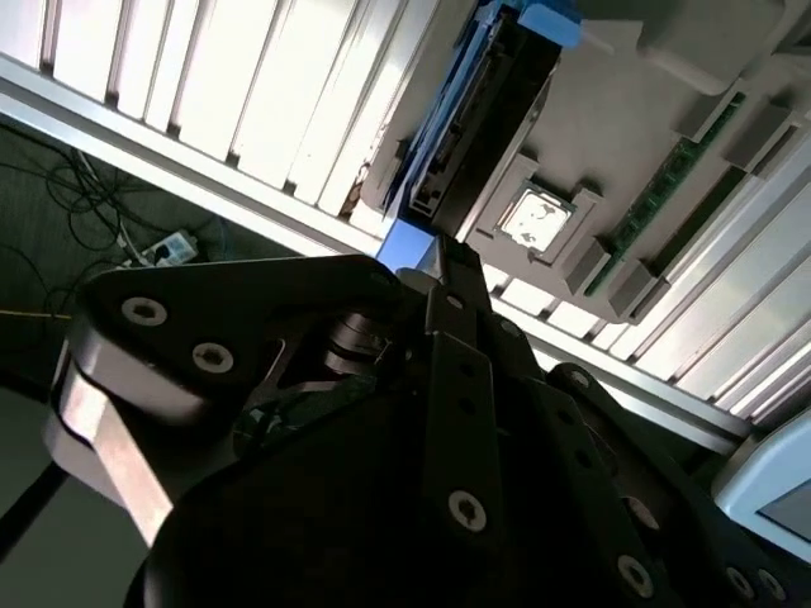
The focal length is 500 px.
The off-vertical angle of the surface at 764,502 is 87°.
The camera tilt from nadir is 30°.
